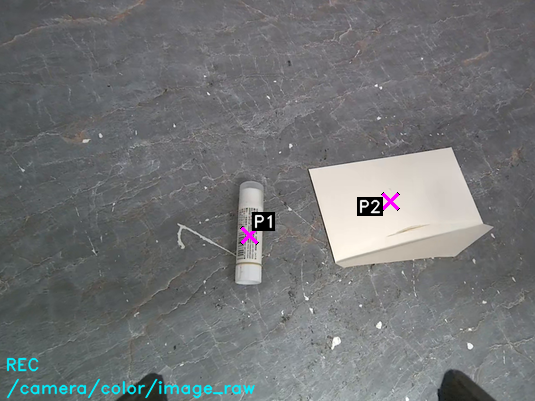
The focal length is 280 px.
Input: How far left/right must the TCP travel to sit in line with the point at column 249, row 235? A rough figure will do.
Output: Left 5 centimeters.
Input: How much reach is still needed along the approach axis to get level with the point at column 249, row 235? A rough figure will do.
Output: 18 centimeters.
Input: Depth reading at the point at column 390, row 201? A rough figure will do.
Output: 35 centimeters.
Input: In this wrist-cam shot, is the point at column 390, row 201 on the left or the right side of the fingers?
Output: Right.
